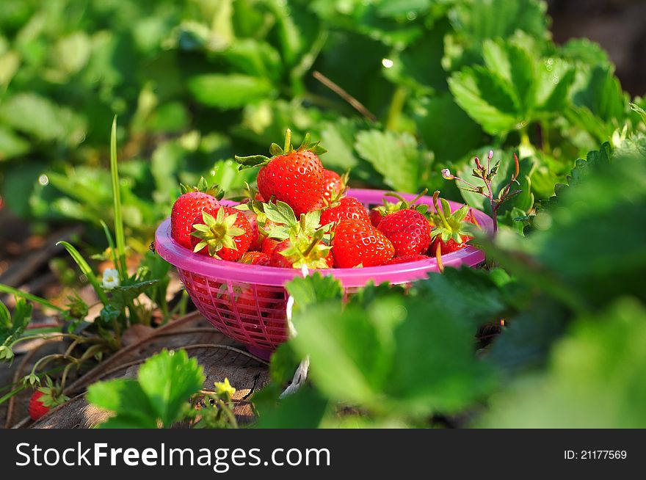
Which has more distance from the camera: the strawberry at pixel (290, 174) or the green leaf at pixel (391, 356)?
The strawberry.
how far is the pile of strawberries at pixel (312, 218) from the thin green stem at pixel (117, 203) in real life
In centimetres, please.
16.4 cm.
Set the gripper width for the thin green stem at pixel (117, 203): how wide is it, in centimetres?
0.4 cm.
